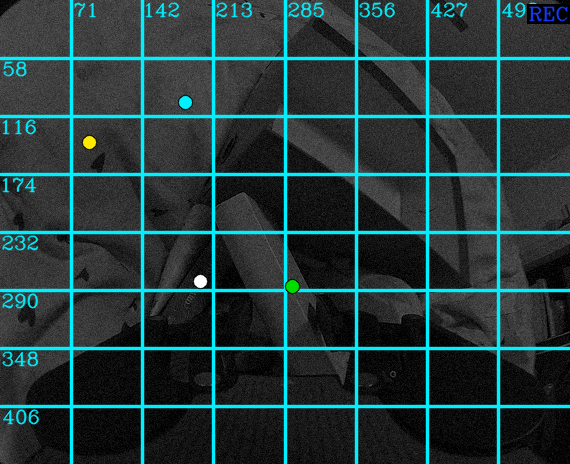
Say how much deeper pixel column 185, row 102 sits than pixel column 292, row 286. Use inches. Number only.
2.3

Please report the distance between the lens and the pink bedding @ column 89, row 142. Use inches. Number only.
4.6

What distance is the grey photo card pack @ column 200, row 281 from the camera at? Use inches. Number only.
7.2

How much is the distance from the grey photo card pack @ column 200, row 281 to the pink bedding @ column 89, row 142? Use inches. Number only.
4.8

